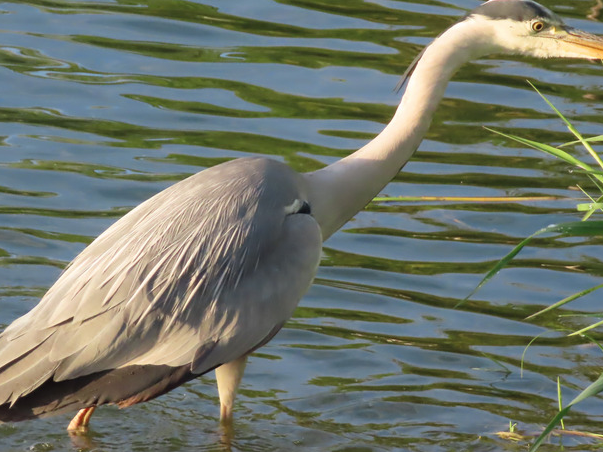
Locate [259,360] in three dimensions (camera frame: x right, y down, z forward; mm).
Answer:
(-186, 595, 11436)

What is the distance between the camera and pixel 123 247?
32.6ft

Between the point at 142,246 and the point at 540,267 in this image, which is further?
the point at 540,267

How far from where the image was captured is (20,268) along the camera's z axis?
40.3ft

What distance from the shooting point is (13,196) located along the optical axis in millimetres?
13542

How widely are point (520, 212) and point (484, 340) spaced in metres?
2.19

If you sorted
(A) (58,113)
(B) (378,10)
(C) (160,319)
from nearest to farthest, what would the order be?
(C) (160,319) → (A) (58,113) → (B) (378,10)

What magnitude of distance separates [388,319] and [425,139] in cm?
372

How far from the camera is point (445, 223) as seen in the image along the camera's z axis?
13460mm

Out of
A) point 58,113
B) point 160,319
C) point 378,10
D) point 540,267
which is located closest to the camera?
point 160,319

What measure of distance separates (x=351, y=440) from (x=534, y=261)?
3.10 meters

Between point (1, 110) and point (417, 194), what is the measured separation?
2732mm

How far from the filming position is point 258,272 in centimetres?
984

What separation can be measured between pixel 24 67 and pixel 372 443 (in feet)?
22.5

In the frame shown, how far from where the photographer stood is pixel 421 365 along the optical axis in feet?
36.3

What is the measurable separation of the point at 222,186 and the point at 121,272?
1.98 ft

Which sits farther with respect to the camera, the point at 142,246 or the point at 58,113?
the point at 58,113

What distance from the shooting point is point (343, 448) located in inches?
385

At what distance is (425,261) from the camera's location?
41.7 ft

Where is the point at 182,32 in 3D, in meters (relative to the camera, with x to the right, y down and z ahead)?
(-0.81, -1.32, 17.58)

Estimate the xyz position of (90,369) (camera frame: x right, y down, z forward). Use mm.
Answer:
(-757, 515, 9273)

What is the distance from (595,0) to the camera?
19.4 meters

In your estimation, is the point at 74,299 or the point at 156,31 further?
the point at 156,31
